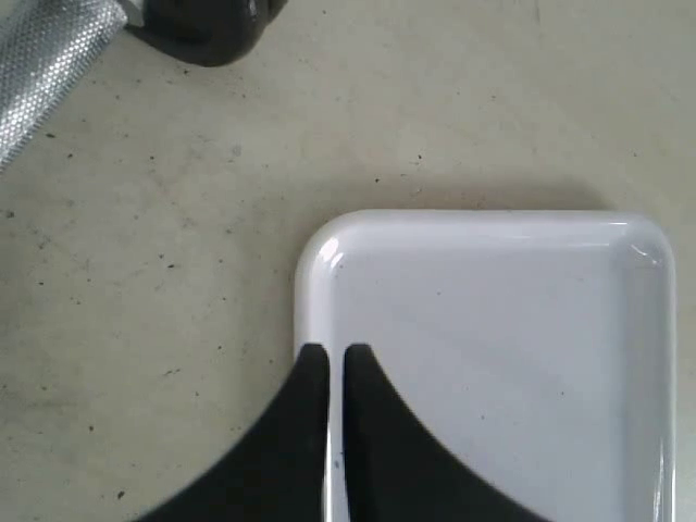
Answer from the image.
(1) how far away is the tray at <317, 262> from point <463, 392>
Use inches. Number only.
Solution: 4
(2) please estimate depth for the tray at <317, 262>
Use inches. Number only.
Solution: 9
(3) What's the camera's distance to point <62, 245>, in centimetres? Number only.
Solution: 20
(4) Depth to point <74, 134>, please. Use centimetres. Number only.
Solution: 20
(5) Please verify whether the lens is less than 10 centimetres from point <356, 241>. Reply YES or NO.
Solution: NO.
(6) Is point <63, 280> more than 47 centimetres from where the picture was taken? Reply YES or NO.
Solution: NO.
